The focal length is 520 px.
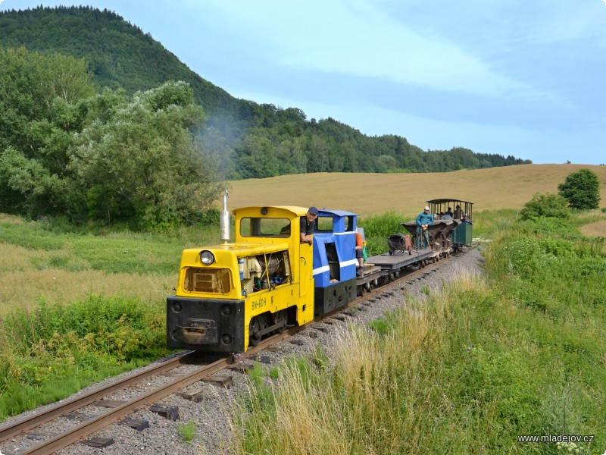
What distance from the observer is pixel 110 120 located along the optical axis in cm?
3859

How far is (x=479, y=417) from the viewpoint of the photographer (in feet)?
21.0

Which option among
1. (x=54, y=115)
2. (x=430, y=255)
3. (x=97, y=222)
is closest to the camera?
(x=430, y=255)

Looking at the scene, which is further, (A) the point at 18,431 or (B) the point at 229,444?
(A) the point at 18,431

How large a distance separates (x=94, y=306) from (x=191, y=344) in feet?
9.74

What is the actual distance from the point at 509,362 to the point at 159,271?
1393cm

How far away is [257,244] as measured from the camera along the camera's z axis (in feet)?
32.2

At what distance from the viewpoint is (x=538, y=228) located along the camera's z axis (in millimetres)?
30906

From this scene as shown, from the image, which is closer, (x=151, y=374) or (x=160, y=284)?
(x=151, y=374)

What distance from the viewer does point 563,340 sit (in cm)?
1016

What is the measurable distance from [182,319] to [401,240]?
12373 millimetres

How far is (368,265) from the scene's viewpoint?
15016 millimetres

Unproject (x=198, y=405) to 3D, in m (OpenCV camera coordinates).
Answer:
(-1.39, 2.37, 6.99)

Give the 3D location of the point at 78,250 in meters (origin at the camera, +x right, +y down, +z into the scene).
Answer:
(-10.57, 1.09, 24.66)

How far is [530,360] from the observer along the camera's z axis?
836 cm

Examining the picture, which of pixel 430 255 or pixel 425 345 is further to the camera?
pixel 430 255

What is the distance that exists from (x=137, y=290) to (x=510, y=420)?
1012 cm

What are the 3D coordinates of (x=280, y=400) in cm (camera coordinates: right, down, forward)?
(-27, 207, 626)

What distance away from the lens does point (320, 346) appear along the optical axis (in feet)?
29.9

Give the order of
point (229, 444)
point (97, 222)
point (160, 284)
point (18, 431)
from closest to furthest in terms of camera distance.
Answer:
point (229, 444) < point (18, 431) < point (160, 284) < point (97, 222)

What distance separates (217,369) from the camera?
8336 mm

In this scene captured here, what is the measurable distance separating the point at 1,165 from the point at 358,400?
1708 inches

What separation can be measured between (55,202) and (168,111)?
12.9m
